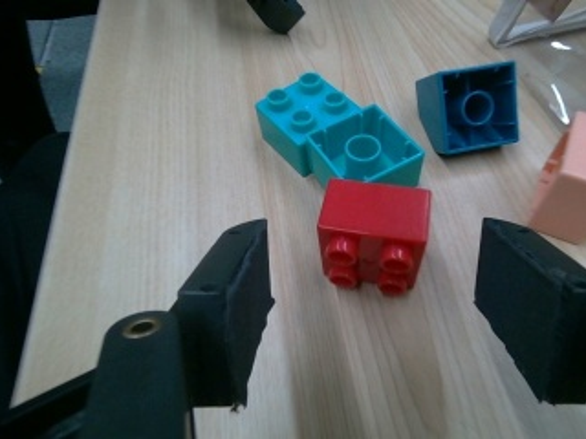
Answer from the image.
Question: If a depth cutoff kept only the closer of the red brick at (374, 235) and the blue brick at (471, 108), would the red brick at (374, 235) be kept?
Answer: Yes.

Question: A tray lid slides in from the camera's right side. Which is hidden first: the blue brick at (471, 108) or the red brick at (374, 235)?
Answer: The blue brick.

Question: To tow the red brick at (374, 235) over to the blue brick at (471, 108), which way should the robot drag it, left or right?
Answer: Right.

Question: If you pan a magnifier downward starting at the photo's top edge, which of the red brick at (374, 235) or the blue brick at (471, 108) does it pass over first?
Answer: The blue brick.

